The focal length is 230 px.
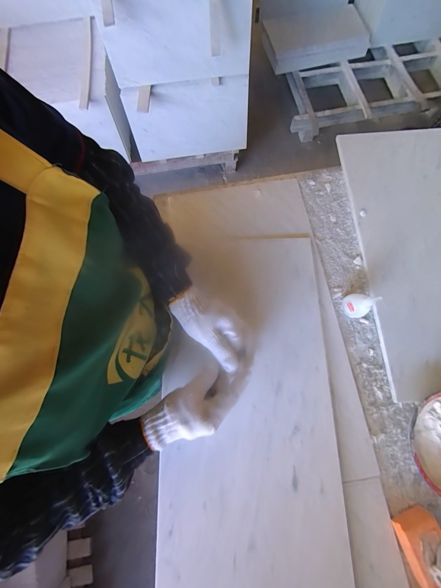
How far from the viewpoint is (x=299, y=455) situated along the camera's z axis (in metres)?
0.384

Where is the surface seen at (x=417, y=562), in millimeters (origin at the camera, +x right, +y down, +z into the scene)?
(299, 407, 344)

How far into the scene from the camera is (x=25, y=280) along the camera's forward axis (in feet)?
0.555

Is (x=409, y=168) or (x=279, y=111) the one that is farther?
(x=279, y=111)

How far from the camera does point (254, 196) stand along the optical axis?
52.1 centimetres

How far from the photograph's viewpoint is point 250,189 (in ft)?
1.727

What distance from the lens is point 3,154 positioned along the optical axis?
15.5 cm

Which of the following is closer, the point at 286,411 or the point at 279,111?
the point at 286,411

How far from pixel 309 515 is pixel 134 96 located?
59.95 inches

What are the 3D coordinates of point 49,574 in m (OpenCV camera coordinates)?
(-0.630, 1.036, 0.835)

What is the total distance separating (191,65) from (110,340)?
1276 mm

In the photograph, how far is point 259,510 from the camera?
365 mm

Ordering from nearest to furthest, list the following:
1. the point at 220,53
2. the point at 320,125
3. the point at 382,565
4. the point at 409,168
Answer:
the point at 382,565, the point at 409,168, the point at 220,53, the point at 320,125

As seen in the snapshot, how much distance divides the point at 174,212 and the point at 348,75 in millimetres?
1720

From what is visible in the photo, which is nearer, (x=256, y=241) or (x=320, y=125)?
(x=256, y=241)

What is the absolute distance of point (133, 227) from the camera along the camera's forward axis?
0.313m

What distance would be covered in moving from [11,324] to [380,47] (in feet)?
7.615

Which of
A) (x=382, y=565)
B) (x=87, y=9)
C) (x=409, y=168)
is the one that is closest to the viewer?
(x=382, y=565)

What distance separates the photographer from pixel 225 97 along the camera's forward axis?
1089 mm

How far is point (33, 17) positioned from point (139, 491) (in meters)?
2.271

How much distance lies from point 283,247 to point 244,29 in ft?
3.330

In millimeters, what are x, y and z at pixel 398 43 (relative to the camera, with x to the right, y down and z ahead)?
(1141, -1609, 1452)

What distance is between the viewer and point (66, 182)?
184mm
